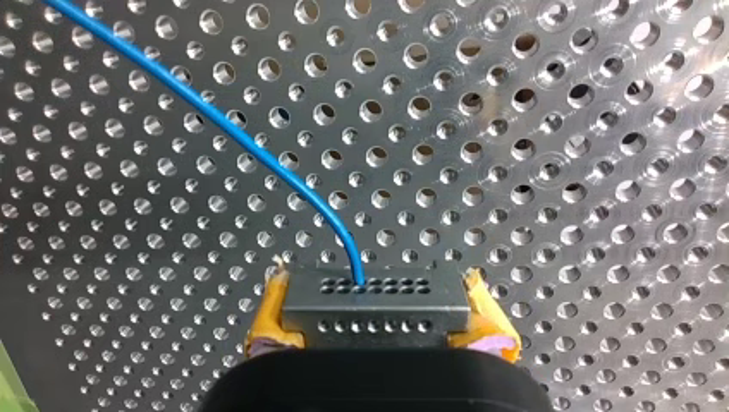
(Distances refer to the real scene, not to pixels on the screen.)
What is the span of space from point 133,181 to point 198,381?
13.2 cm

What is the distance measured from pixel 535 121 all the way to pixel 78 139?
0.21 m

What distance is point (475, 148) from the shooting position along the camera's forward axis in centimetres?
21.4

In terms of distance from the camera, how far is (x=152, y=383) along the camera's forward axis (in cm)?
32.3

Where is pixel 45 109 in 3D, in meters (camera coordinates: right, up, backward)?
(-0.149, 0.052, -0.241)

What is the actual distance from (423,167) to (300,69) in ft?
0.21

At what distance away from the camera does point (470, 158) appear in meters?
0.21

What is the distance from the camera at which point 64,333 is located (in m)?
0.31

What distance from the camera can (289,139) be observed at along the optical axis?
226 mm

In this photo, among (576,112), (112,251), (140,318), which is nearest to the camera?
(576,112)

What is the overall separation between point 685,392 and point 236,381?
0.25 metres

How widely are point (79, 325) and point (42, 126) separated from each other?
0.12 metres

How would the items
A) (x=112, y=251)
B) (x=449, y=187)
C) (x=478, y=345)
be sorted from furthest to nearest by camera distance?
(x=112, y=251), (x=449, y=187), (x=478, y=345)

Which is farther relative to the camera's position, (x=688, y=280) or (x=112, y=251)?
(x=112, y=251)

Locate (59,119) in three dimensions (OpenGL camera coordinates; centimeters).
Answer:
(-14.3, 4.7, -24.2)

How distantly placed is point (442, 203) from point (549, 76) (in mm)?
66

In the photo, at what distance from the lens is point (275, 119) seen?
0.23 m

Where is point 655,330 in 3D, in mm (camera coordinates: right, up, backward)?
(132, -50, -237)

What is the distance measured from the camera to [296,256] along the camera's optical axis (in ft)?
0.84

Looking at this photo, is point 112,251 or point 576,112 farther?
point 112,251

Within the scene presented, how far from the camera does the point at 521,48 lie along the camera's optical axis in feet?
0.63

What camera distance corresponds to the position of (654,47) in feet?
0.60
